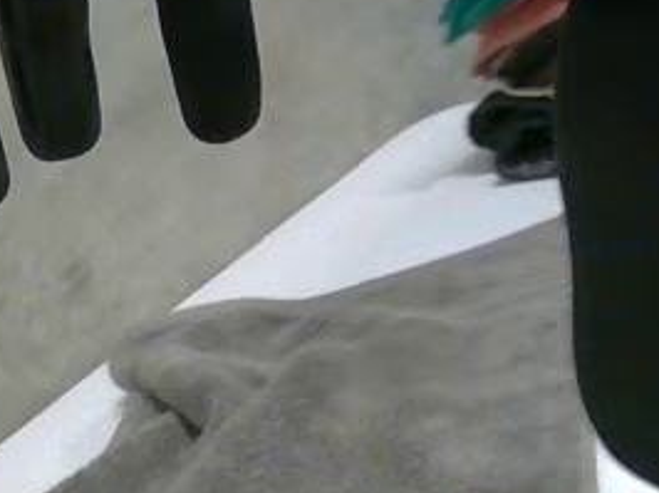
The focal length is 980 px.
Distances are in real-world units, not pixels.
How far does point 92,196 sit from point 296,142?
22.9 cm

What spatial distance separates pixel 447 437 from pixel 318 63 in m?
0.609

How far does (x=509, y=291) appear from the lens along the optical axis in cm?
54.3

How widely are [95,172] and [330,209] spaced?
0.215 metres

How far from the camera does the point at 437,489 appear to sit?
39.7 centimetres

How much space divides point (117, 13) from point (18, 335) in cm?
28.5

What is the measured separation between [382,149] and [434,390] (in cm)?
55.8

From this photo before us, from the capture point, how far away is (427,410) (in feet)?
1.496

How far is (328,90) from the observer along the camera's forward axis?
98.1 cm

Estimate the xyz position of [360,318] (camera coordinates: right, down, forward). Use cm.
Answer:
(1.7, 4.3, 57.5)

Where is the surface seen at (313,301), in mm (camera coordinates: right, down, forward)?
(-12, 37, 654)

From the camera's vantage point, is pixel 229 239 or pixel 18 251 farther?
pixel 229 239

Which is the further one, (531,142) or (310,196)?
(310,196)

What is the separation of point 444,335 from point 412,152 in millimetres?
438

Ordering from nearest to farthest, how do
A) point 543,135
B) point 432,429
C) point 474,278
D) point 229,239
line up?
point 432,429, point 474,278, point 543,135, point 229,239

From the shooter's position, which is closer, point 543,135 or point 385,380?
point 385,380

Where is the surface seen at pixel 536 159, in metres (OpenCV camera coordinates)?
(0.138, -0.057, 0.693)

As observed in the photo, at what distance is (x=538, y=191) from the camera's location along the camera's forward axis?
2.214 ft

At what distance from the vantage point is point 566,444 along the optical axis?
1.289 ft

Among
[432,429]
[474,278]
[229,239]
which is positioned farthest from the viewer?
[229,239]

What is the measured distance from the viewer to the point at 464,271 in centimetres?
59.0

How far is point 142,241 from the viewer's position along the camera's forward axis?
0.823 metres

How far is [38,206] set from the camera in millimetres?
761
